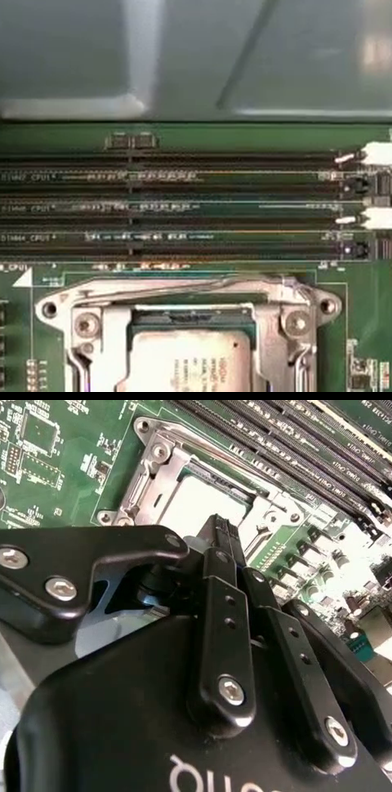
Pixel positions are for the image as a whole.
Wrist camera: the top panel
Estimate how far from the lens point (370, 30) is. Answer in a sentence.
The distance from the camera to point (370, 30) is 5 inches.
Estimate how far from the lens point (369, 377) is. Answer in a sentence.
The distance from the camera to point (369, 377) is 8 inches.
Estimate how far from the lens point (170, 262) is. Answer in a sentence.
The distance from the camera to point (170, 262) is 8 inches.
